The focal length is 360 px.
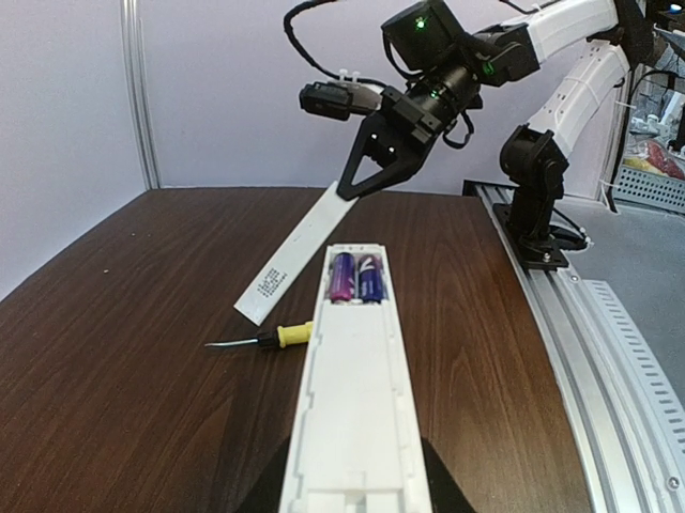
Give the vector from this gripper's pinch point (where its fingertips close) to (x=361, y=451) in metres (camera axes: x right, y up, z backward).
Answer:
(0.001, 0.012, 0.020)

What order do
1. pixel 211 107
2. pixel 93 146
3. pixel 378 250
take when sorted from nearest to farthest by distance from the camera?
pixel 378 250 < pixel 93 146 < pixel 211 107

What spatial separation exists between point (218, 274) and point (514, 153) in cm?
40.6

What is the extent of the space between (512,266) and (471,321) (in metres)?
0.133

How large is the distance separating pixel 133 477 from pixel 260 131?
656 millimetres

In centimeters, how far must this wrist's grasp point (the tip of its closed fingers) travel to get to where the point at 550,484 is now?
19.0

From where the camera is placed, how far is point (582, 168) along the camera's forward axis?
0.622 m

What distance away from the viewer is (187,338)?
0.319m

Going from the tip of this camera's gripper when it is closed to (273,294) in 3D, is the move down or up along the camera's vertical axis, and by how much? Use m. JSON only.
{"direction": "up", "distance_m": 0.029}

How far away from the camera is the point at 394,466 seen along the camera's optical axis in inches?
2.73

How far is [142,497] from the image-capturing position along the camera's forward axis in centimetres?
18.0

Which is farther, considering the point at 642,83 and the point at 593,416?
the point at 642,83

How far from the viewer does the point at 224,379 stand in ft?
0.911

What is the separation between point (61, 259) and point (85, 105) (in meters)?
0.316

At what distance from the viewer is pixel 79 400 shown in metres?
0.242

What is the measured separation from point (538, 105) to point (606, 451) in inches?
24.12

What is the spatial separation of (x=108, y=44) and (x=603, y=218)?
3.478ft

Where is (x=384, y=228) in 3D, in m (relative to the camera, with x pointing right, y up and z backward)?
(0.048, 0.056, -0.519)

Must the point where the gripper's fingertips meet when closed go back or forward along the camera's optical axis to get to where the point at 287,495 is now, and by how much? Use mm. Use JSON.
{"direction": "back", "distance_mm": 30}

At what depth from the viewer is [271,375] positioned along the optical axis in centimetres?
28.4

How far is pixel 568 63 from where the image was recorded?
526mm

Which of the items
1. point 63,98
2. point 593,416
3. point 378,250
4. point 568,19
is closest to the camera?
point 378,250

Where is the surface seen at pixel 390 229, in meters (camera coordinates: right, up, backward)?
(0.055, 0.054, -0.514)

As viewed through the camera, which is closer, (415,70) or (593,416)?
(593,416)

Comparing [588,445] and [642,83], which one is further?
[642,83]

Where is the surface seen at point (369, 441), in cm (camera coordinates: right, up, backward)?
(0.4, -4.0, -7.6)

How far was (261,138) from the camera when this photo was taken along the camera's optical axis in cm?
69.6
